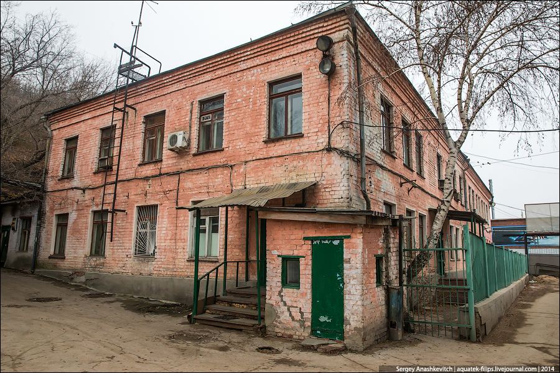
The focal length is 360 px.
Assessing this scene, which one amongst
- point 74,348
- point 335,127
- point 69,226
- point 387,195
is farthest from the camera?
point 69,226

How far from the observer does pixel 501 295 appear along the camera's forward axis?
845 centimetres

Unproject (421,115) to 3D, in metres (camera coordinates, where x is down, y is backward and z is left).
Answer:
(-2.46, -12.54, -4.92)

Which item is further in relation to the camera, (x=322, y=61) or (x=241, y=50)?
(x=241, y=50)

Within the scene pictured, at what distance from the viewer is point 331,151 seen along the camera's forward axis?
762 cm

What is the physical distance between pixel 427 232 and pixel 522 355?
25.7ft

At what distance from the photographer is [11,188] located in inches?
543

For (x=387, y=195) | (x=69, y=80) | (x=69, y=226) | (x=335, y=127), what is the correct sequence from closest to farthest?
(x=335, y=127) < (x=387, y=195) < (x=69, y=226) < (x=69, y=80)

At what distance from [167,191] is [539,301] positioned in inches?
482

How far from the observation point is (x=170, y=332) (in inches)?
265

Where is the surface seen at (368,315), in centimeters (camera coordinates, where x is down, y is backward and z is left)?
(214, -596, -147)

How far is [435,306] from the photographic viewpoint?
29.8ft

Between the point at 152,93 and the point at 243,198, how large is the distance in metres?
5.91

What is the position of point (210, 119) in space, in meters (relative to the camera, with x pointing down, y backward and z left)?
(-1.89, -10.10, 1.94)

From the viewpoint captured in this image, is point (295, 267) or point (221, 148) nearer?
point (295, 267)

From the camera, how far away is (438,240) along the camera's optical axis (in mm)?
8258

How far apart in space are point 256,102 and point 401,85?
476cm

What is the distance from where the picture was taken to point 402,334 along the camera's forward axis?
21.6ft

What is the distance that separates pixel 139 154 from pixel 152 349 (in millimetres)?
7192

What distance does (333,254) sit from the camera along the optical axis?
6.13 meters

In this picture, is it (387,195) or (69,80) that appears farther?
(69,80)

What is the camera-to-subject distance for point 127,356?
521cm

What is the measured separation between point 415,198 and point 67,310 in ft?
33.4
